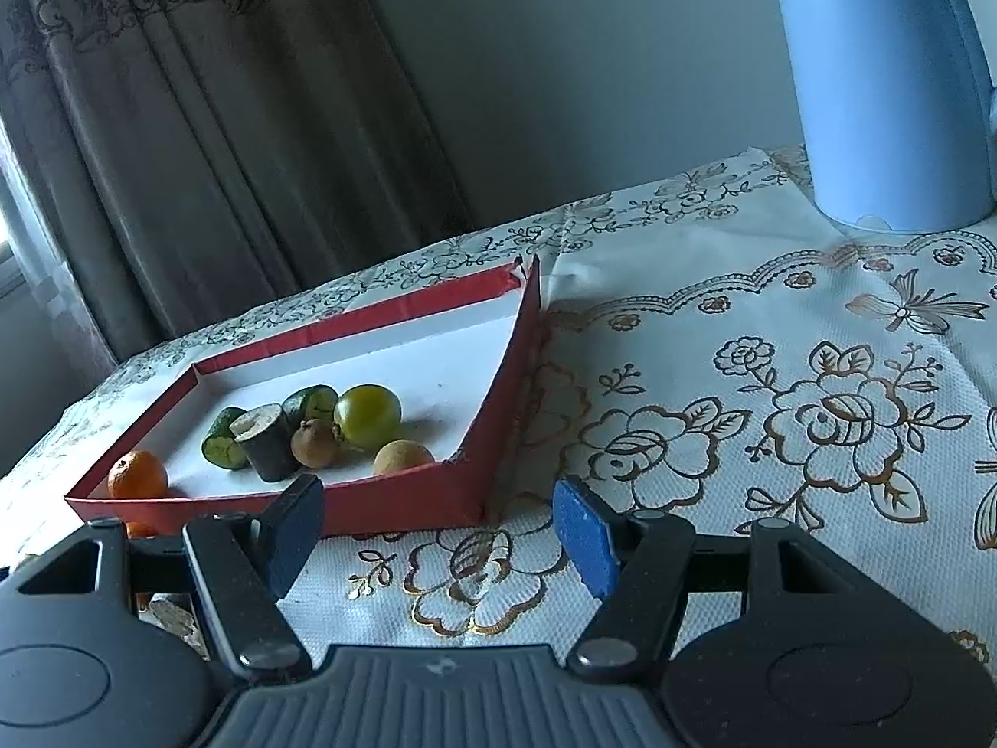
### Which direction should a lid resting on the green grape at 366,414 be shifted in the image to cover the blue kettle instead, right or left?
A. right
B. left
A.

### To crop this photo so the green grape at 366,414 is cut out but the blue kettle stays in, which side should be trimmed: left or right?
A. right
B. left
B.

